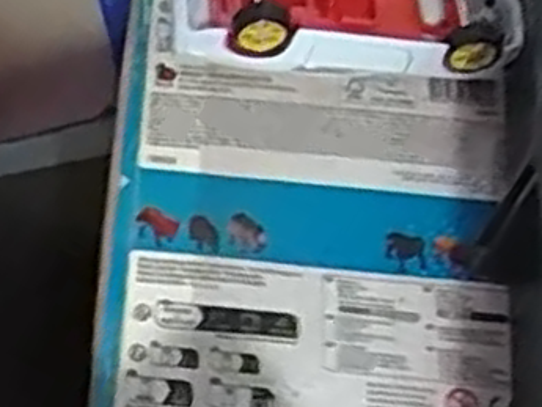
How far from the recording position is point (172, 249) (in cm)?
37.4

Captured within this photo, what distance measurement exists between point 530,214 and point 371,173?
5.6cm

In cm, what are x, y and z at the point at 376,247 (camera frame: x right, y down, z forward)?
(3.5, 1.5, 38.8)

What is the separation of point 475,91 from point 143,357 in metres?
0.160

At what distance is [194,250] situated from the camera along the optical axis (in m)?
0.375

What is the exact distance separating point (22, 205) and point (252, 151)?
145 millimetres

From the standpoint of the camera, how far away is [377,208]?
0.395m

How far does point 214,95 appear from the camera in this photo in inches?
15.99

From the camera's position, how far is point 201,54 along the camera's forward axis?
0.384 m

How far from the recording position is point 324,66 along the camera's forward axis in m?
0.398

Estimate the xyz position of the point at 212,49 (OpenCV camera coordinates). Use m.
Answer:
(-0.021, -0.054, 0.381)

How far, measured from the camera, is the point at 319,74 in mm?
411

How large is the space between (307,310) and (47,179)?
0.186 meters

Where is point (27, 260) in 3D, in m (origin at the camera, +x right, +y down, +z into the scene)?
(-0.107, 0.025, 0.470)

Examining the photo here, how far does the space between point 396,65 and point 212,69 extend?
6.7cm

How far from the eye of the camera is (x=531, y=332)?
379 millimetres

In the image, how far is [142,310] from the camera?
14.27 inches

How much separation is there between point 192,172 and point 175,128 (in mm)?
19
